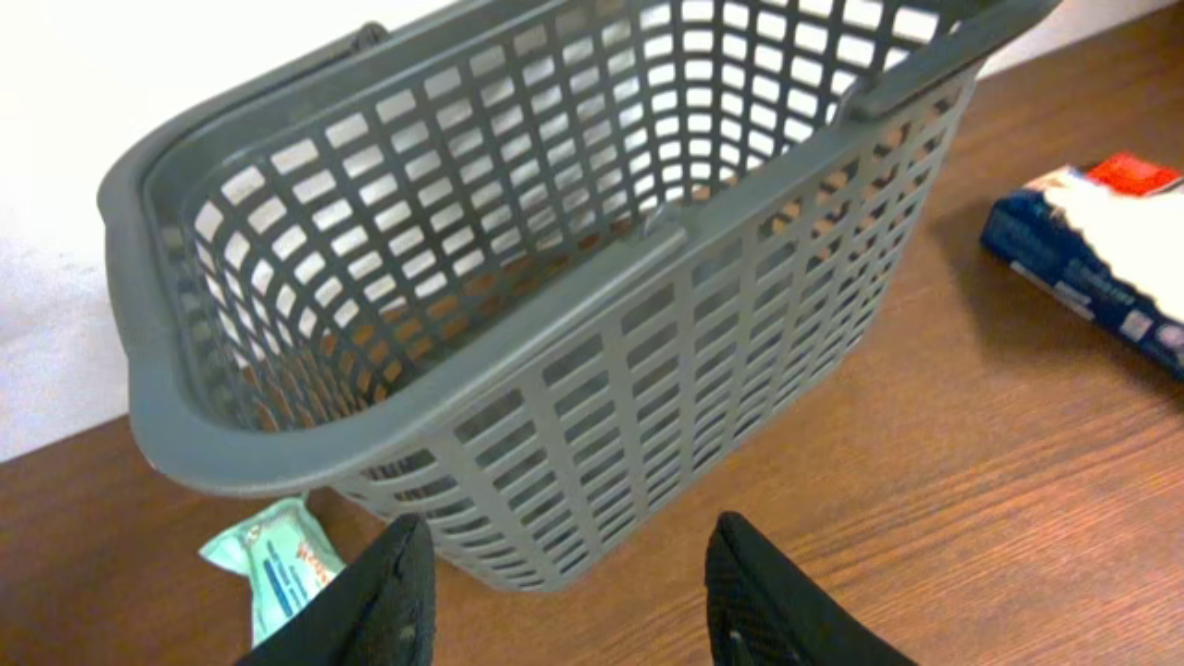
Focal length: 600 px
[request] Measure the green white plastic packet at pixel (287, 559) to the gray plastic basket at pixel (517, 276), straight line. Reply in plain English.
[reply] I get 26.7 cm.
